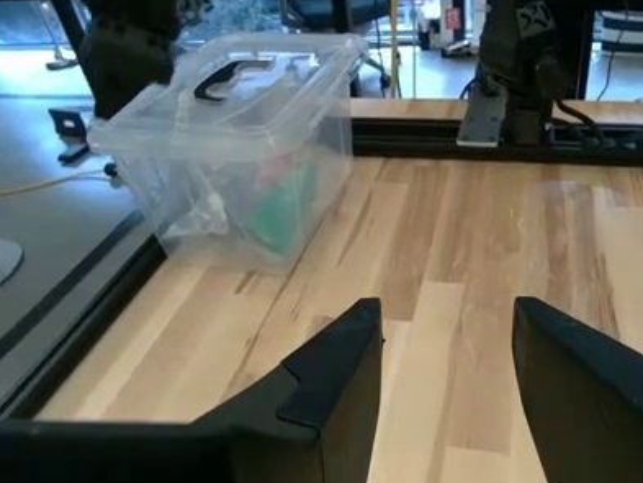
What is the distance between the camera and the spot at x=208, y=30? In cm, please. 357.8
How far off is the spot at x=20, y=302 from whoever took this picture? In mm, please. 2052
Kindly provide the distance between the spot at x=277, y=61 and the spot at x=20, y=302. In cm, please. 185.3
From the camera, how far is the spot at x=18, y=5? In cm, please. 435.8
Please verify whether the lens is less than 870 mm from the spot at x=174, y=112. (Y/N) Y
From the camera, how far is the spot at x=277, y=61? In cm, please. 57.1
